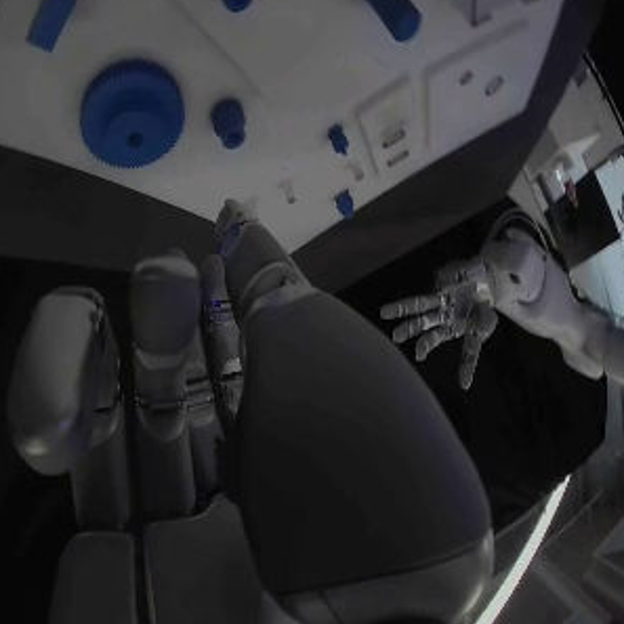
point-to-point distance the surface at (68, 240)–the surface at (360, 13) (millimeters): 266
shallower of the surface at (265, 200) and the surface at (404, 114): surface at (404, 114)
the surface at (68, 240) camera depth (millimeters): 188
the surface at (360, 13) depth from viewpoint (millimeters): 128
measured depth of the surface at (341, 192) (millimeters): 334
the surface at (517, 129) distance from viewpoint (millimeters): 342
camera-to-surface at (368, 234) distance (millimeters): 511
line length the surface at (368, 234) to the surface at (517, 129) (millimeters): 297
